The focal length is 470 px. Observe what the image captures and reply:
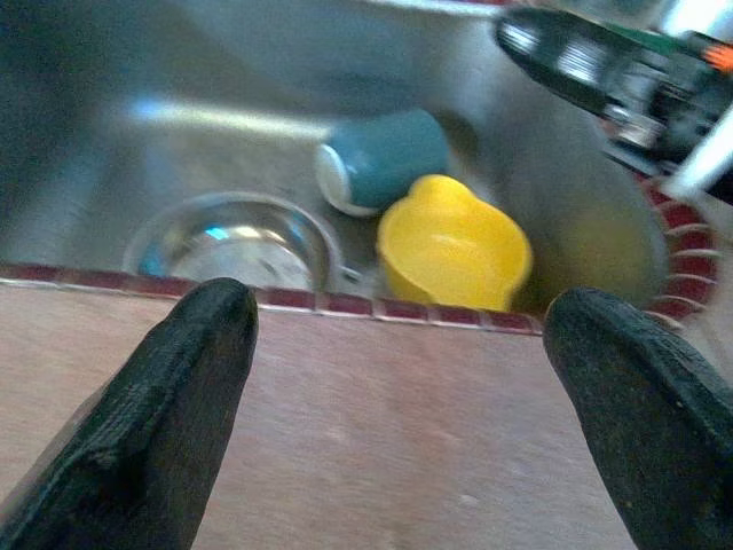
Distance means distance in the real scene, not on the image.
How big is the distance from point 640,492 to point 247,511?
8.8cm

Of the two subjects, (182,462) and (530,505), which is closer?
(182,462)

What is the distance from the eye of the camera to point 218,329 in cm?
7.9

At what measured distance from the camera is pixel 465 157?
17.89 inches

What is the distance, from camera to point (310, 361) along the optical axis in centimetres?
14.3

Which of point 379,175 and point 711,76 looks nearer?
point 711,76

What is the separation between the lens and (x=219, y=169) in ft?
1.40

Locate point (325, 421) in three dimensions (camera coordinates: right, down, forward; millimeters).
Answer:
(-13, 42, 132)

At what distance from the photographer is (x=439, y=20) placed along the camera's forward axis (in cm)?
38.1

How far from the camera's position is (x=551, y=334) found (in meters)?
0.10

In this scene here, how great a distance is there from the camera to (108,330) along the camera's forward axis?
13.6 cm

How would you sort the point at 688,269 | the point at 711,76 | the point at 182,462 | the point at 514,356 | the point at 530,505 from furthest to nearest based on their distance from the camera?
the point at 688,269 > the point at 711,76 > the point at 514,356 > the point at 530,505 > the point at 182,462

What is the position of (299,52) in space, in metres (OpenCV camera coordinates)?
(-0.062, -0.198, 0.405)

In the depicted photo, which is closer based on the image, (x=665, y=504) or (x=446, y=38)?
(x=665, y=504)

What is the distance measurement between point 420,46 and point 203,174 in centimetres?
22.7

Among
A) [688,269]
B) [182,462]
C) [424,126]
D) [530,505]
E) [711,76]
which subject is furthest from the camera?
[424,126]

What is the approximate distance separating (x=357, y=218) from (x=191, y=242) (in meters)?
0.14

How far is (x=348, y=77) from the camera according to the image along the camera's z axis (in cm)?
42.5

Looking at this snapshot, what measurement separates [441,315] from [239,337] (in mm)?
93

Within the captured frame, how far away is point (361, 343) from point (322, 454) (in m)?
0.04

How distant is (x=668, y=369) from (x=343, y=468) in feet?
0.28

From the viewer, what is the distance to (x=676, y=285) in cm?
21.2

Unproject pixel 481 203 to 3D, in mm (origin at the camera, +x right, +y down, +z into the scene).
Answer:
(89, -57, 363)
